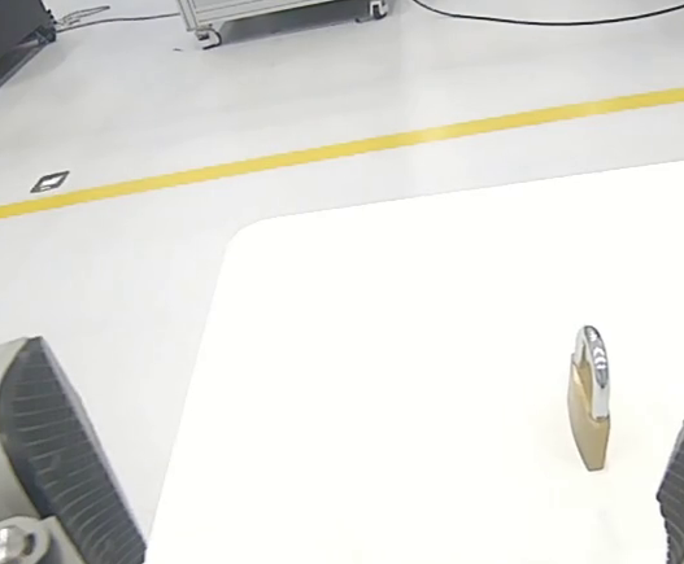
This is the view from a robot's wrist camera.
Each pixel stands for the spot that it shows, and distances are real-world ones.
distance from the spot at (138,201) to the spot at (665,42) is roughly 192.4 cm
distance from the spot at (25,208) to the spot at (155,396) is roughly 120.6 cm
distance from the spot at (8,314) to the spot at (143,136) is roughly 98.3 cm
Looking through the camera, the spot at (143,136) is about 250.2 cm away.
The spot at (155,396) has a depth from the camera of 137.9 cm.
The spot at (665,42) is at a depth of 224.0 cm.
